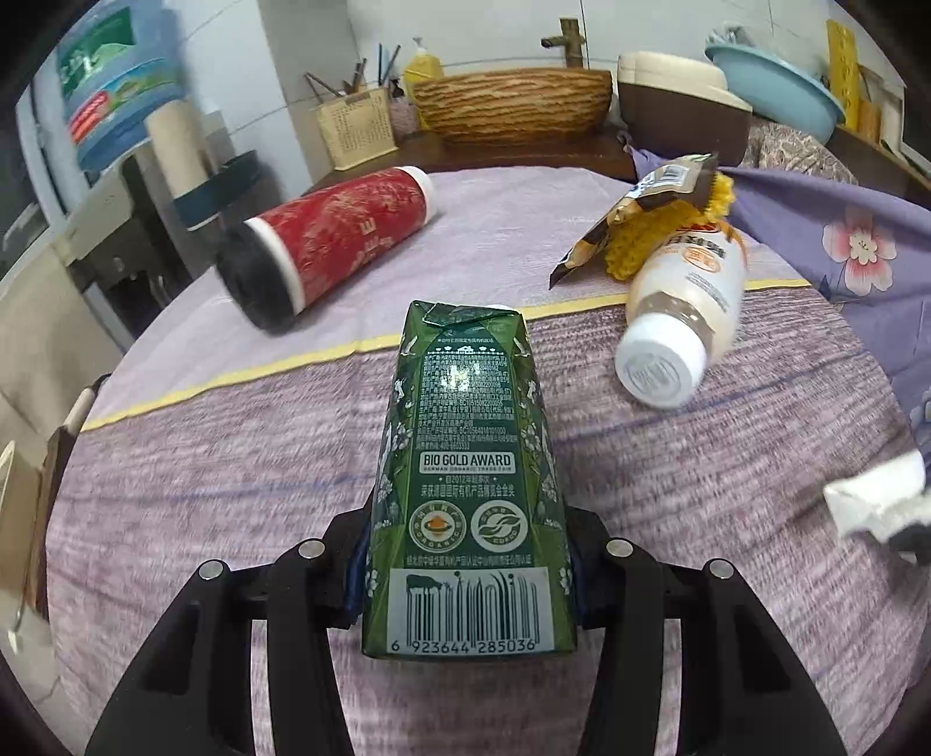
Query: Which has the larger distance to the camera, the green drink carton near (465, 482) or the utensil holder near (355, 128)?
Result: utensil holder
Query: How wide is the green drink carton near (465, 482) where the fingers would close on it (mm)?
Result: 45
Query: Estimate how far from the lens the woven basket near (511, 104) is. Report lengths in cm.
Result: 41.3
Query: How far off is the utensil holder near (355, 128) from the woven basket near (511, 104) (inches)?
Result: 12.7
